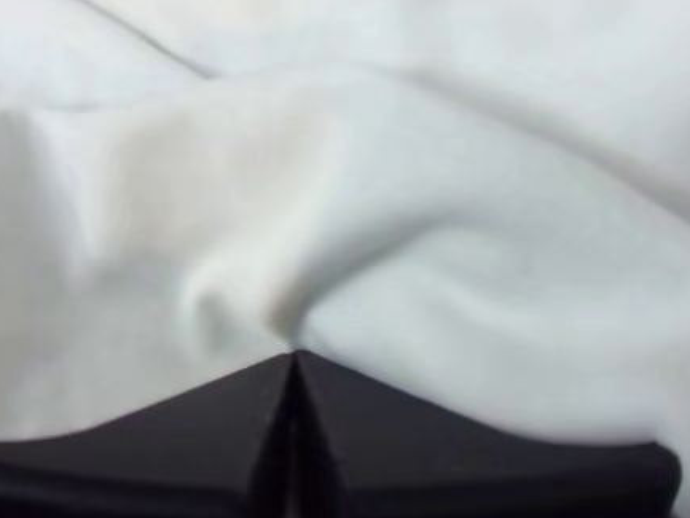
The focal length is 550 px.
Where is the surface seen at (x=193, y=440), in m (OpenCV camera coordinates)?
(-0.017, 0.021, 0.058)

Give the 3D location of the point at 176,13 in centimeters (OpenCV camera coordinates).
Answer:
(-5.1, -7.5, 14.9)

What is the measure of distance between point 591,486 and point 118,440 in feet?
0.157

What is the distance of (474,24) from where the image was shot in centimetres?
11.6

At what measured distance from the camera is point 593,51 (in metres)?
0.104

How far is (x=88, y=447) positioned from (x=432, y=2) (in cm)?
11.6

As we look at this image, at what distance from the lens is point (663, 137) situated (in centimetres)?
9.9

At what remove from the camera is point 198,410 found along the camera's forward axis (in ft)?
0.232

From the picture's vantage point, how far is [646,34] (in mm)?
98

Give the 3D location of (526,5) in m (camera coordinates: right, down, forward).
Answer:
(0.042, -0.056, 0.109)

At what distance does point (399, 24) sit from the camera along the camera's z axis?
123 millimetres

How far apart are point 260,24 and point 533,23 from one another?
0.070 m

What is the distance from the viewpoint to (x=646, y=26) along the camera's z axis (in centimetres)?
9.8

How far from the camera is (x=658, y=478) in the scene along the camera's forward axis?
0.131ft

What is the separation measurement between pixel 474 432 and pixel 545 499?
0.020 metres

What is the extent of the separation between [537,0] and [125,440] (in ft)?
0.382

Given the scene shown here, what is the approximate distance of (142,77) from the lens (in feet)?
0.496
